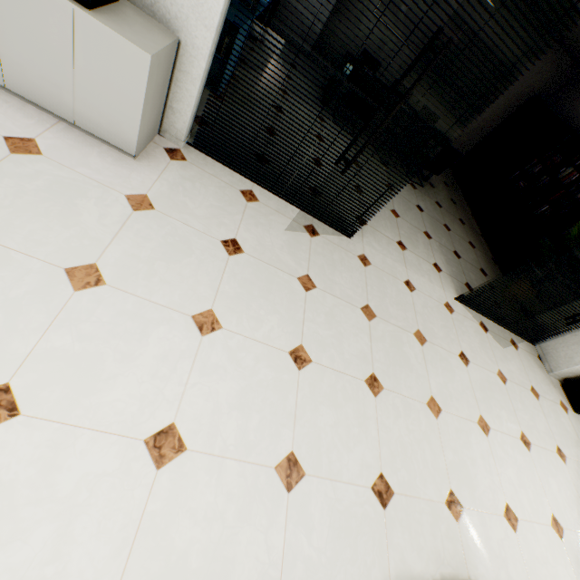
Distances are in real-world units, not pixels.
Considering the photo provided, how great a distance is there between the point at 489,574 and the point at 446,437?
35.4 inches

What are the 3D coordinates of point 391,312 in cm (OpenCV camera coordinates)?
(110, 24, 316)

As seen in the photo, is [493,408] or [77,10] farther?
[493,408]

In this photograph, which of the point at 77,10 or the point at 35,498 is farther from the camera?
the point at 77,10

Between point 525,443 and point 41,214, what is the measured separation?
488 centimetres

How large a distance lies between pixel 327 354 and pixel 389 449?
84cm

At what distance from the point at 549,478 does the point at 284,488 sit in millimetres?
3307

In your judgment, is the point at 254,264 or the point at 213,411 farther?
the point at 254,264

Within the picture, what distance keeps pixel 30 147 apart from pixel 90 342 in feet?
4.77

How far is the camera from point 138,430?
1.46 meters

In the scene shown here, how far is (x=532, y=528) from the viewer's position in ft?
8.50

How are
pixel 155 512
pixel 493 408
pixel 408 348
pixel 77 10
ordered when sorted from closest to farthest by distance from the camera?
pixel 155 512 < pixel 77 10 < pixel 408 348 < pixel 493 408

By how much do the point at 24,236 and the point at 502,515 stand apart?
13.4 ft

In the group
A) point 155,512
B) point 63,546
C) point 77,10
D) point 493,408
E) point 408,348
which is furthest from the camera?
point 493,408

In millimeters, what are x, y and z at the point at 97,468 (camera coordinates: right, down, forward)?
(-872, 810, 1312)

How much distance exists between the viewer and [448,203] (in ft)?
21.3

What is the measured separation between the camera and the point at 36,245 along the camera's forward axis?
5.42 ft

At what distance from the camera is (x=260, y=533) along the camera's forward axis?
151 centimetres

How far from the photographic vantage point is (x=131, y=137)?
86.3 inches

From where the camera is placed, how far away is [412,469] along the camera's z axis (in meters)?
2.23

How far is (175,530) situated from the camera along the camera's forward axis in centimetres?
134

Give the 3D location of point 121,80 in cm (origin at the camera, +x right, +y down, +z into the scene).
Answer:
(-110, -138, 190)

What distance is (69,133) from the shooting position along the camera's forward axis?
215cm
